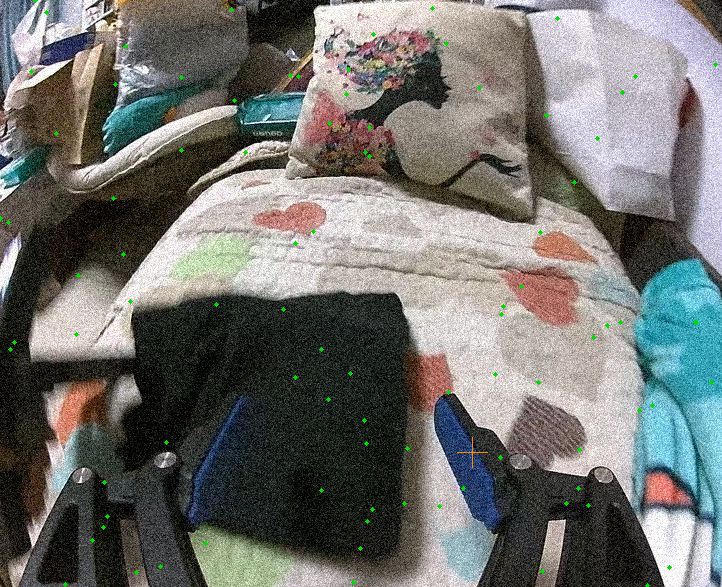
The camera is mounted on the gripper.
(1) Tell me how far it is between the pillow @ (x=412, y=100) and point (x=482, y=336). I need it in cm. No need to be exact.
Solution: 32 cm
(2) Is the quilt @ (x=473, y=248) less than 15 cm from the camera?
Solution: no
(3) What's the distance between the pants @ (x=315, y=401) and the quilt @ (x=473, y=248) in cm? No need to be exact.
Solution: 26 cm
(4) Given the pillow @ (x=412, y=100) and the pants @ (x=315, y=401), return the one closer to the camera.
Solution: the pants
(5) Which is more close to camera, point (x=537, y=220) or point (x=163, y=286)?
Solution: point (x=163, y=286)
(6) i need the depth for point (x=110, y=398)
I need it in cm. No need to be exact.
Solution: 20 cm
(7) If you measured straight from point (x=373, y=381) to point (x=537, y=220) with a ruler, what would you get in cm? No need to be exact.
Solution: 38 cm
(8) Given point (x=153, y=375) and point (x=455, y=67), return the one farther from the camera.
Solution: point (x=455, y=67)
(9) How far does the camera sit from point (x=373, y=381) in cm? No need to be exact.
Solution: 18 cm
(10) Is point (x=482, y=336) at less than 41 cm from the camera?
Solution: yes
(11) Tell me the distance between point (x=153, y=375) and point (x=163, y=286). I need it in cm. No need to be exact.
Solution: 16 cm
